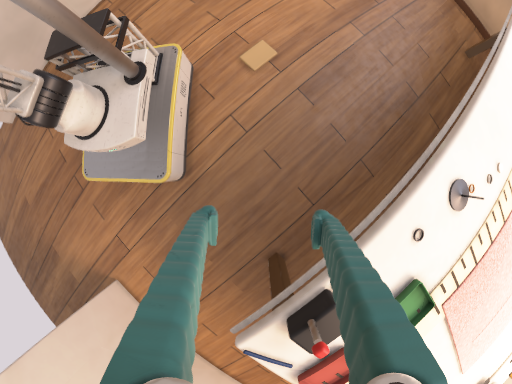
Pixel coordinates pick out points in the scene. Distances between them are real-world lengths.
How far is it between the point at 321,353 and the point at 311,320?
0.317ft

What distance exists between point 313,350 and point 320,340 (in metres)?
0.032

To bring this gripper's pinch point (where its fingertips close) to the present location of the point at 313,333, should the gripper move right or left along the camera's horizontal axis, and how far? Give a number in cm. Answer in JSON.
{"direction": "right", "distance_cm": 9.6}

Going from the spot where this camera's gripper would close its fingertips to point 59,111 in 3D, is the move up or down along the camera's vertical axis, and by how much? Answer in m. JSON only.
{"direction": "up", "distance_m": 0.275}

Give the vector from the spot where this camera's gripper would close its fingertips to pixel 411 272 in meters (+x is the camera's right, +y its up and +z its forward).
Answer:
(0.398, -0.167, 0.182)

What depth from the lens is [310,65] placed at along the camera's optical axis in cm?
112.6

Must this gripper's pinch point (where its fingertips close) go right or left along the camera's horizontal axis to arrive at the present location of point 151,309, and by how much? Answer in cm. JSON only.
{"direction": "left", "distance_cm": 5.2}

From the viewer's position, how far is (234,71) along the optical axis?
1.137 metres

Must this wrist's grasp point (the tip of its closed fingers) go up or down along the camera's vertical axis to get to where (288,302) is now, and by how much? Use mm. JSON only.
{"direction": "down", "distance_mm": 227}

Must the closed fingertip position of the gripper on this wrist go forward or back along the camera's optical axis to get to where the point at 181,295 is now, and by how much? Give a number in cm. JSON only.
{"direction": "back", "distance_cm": 20.8}

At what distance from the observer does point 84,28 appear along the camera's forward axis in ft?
1.051

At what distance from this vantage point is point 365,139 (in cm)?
115.7

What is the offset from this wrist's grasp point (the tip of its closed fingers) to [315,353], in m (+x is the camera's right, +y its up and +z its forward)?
(0.089, -0.228, 0.013)

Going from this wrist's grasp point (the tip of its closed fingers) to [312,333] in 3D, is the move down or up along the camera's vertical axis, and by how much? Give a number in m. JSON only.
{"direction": "down", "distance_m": 0.222}

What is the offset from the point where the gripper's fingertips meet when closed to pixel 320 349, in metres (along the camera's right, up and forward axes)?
(0.097, -0.220, 0.012)

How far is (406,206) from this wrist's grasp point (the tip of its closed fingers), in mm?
387

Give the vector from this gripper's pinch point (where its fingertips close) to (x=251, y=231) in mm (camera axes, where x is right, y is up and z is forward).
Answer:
(-36, -166, 911)

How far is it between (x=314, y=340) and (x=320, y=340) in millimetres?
11

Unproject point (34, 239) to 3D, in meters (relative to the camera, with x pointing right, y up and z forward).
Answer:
(-1.869, -0.401, 1.258)

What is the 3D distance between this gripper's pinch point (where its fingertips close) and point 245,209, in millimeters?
905
